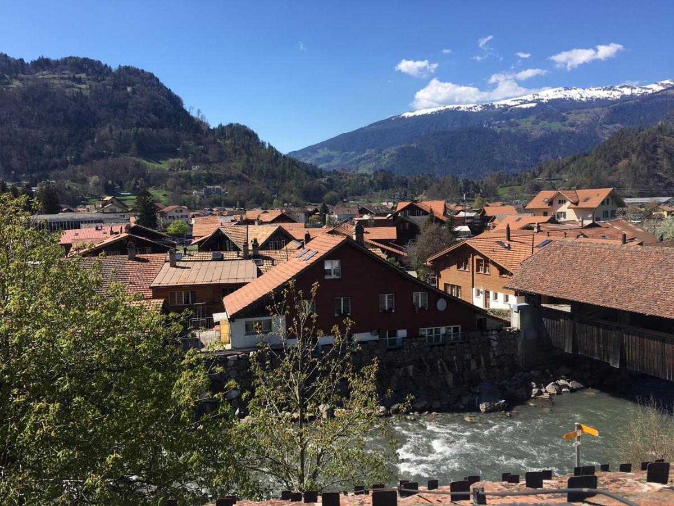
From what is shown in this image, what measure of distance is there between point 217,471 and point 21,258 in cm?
643

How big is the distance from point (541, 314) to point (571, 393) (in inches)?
190

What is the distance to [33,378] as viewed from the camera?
908 centimetres

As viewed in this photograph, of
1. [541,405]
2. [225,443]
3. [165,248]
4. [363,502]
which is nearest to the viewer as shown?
[363,502]

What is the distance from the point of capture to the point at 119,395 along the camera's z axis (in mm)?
10031

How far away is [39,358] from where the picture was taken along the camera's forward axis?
9.06 m

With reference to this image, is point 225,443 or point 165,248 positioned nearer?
point 225,443

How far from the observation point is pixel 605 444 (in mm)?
22031

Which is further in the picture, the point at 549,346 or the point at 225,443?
the point at 549,346

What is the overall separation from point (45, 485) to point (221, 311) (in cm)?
2471

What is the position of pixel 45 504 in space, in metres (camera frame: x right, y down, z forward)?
(-5.20, 4.48, 8.91)

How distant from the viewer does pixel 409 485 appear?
859 centimetres

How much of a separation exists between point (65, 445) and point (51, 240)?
19.6ft

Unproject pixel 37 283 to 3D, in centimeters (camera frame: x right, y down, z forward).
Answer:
(-661, 66, 1102)

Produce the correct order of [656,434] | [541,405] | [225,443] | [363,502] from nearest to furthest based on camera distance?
[363,502], [225,443], [656,434], [541,405]

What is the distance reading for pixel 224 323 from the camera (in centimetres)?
2881

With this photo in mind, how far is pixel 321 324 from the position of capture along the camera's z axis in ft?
92.3

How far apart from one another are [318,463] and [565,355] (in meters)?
24.2

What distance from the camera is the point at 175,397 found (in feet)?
35.2

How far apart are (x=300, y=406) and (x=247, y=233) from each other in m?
42.9

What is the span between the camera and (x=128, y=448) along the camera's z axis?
935cm

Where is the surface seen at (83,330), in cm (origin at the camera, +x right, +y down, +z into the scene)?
(-511, 156, 1007)

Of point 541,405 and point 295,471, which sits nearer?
point 295,471
